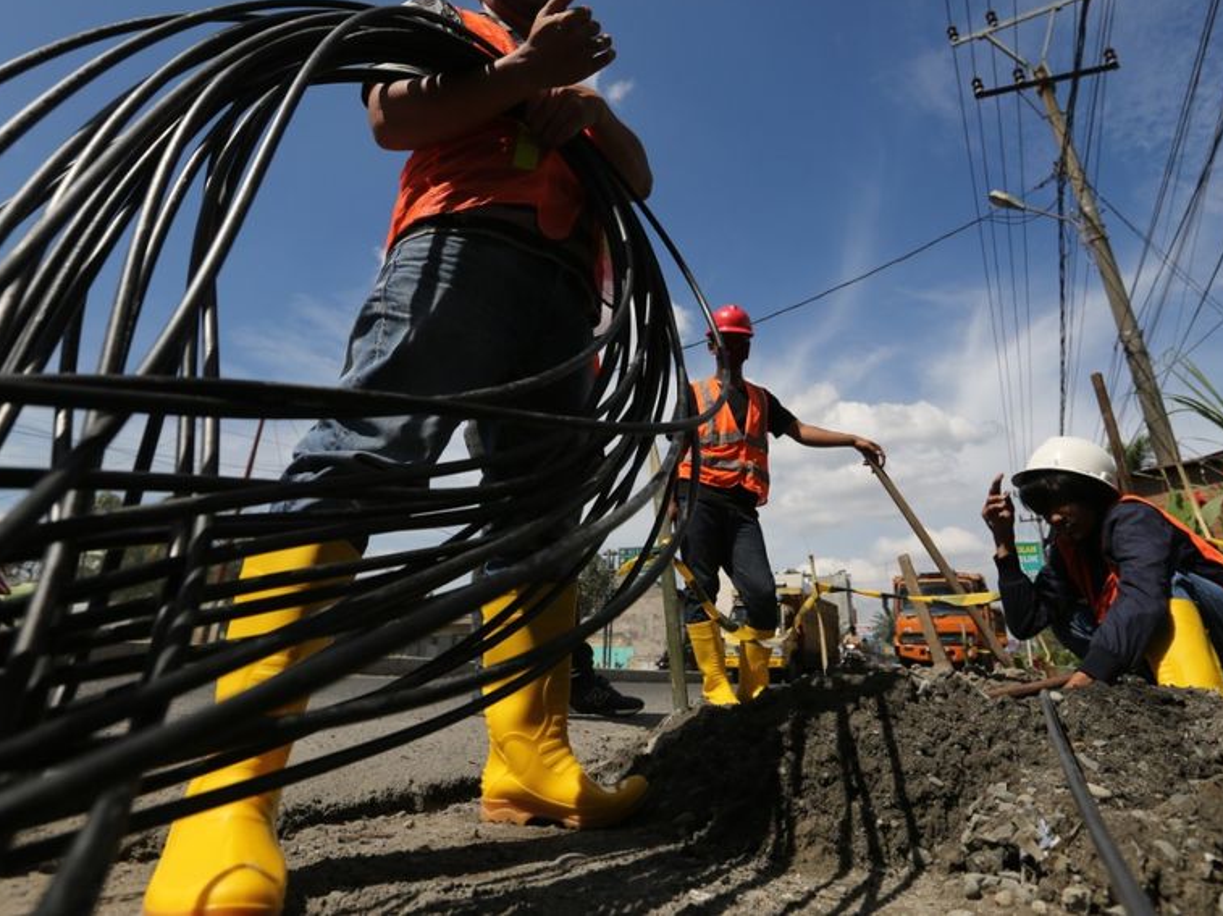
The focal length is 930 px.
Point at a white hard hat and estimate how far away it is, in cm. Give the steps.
Location: (1070, 461)
Edge pixels: (1026, 461), (1113, 461)
Apparent span = 1113 − 1026 = 87 px
Physical span ≈ 26.6 cm
Distance = focal length × physical span / apparent span = 930 × 26.6 / 87 = 284.3 cm
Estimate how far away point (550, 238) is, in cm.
169.6
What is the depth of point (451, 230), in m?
1.622
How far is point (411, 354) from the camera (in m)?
1.515
